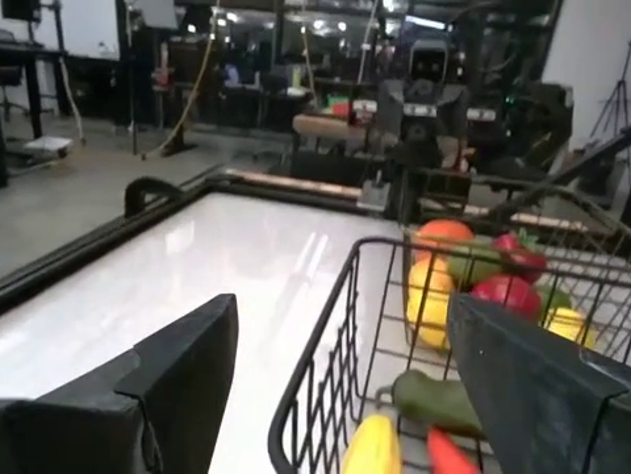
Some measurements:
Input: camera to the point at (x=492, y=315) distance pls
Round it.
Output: 9 centimeters
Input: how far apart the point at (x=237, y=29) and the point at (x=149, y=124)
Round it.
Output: 138 centimeters
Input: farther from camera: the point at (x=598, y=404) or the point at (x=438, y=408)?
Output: the point at (x=438, y=408)
